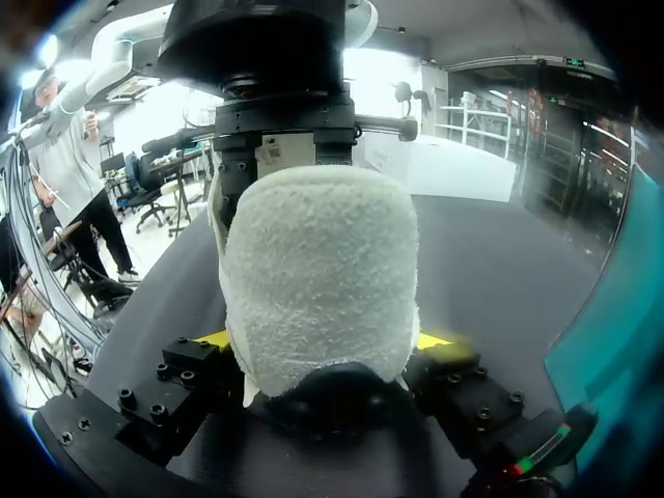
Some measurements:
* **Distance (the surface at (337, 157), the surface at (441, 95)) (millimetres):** 5420
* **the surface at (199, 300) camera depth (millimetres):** 166
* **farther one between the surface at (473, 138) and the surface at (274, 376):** surface at (473, 138)
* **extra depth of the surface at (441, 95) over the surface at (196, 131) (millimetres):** 3329
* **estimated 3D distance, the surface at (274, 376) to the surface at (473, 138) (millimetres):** 4662
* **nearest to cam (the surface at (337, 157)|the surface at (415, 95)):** surface at (337, 157)
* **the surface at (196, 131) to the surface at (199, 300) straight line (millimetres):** 136
